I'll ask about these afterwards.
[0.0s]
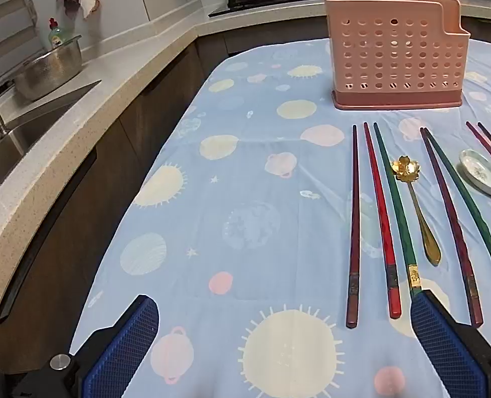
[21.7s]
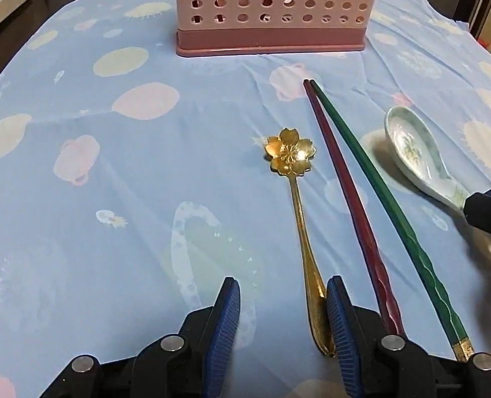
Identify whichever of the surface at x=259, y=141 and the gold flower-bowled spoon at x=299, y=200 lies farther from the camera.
I think the surface at x=259, y=141.
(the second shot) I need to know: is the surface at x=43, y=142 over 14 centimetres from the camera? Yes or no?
Yes
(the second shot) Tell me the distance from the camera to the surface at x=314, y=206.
15.5 centimetres or so.
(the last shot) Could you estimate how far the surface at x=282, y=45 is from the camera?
25.2 centimetres.
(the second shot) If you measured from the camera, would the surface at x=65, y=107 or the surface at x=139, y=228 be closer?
The surface at x=139, y=228, I think.
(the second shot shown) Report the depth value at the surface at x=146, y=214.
Its depth is about 15.1 centimetres.
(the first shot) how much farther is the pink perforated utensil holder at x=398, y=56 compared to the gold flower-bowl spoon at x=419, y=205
7.3 centimetres farther.
